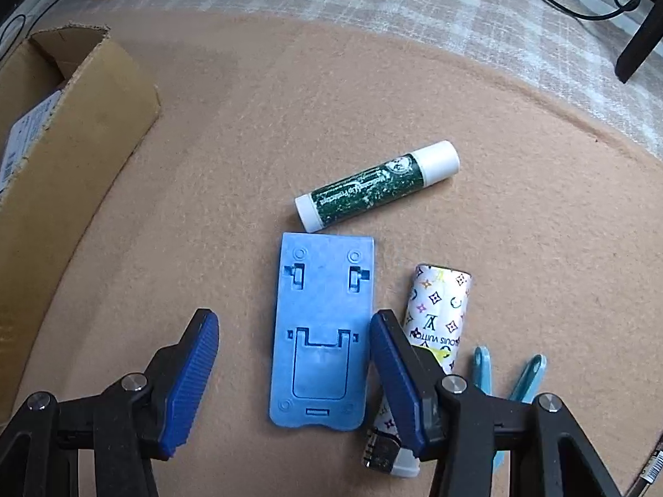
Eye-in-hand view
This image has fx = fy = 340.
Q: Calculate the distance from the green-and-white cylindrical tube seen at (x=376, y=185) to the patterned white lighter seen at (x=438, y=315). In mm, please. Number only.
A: 56
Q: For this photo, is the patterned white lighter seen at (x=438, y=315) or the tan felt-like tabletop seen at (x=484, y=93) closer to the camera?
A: patterned white lighter
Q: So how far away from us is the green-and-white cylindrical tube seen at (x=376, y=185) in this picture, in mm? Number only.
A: 132
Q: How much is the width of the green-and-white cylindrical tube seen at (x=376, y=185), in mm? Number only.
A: 16
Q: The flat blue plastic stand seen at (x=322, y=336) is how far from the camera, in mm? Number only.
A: 121
